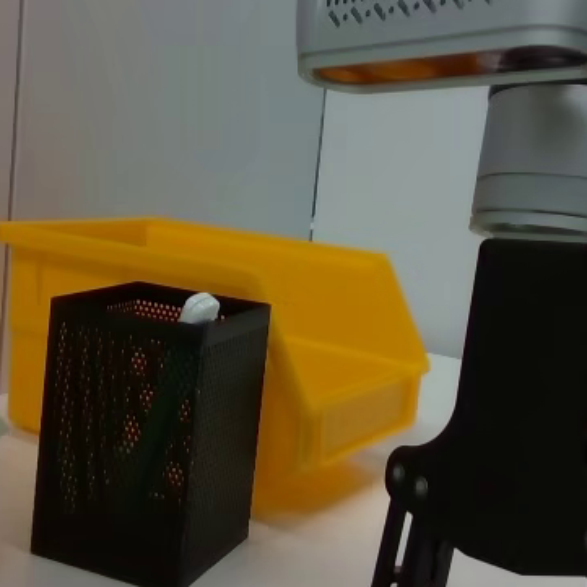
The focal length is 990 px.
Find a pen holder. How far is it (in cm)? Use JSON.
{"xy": [150, 413], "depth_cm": 39.8}
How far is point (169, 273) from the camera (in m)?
0.50
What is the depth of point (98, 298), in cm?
44.6
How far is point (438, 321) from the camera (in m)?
0.94
